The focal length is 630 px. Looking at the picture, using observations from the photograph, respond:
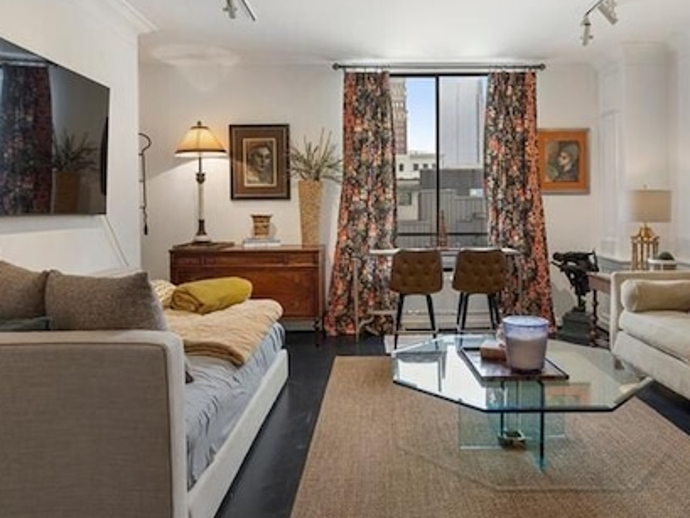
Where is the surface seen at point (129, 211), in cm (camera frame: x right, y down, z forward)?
(-161, -35, 484)

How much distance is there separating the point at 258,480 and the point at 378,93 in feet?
13.5

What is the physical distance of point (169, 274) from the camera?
243 inches

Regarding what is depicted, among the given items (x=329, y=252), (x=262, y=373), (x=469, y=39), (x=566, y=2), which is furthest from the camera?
(x=329, y=252)

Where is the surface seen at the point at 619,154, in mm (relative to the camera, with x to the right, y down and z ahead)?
(2503, -952, 5626)

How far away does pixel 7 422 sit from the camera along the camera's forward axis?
1.83 metres

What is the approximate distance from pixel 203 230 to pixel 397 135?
2076 millimetres

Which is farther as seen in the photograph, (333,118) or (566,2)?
(333,118)

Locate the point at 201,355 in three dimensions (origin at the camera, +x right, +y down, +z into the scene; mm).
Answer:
(-645, 434, 2902)

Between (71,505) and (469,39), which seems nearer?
(71,505)

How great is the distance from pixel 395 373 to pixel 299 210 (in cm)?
329

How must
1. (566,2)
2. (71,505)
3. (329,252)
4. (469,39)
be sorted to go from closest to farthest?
(71,505), (566,2), (469,39), (329,252)

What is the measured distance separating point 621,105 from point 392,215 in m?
2.30

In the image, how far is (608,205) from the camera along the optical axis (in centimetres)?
594

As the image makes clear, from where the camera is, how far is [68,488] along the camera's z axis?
1847 millimetres

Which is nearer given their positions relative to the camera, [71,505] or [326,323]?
[71,505]

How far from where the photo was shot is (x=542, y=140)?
20.1 ft

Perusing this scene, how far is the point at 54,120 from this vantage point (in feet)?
11.3

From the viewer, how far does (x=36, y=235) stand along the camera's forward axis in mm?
3497

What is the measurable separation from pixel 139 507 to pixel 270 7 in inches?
143

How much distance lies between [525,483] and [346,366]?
2.23 m

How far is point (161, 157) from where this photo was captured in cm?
618

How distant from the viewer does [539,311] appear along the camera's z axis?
5923 mm
